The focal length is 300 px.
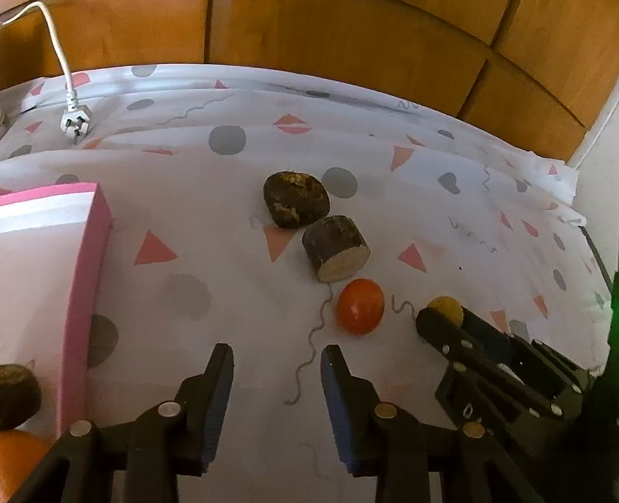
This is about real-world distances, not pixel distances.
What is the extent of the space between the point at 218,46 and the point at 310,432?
394 millimetres

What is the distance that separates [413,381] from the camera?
0.157 m

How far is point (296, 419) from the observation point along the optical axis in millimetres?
127

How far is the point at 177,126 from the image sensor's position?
0.243 m

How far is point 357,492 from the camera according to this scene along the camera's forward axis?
0.109m

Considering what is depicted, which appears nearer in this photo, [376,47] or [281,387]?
[281,387]

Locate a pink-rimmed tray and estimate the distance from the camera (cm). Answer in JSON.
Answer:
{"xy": [84, 274], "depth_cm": 11.5}

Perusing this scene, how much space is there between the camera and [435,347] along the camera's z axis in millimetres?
158

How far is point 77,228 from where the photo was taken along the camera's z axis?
0.149m

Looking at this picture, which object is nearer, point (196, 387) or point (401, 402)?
point (196, 387)

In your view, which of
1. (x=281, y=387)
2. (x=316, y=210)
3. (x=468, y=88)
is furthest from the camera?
(x=468, y=88)

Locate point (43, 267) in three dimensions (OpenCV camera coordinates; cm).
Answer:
(-15.8, 0.6, 12.8)

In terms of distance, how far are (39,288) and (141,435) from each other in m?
0.132

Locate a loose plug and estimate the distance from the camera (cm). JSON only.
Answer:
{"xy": [76, 125], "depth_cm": 20.4}

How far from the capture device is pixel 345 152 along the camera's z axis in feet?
0.846

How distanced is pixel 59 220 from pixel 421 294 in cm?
25.2

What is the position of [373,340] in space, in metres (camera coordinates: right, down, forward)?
(0.038, 0.051, 0.167)

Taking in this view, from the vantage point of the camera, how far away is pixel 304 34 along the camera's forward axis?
301 millimetres

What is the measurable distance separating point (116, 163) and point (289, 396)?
0.644 ft
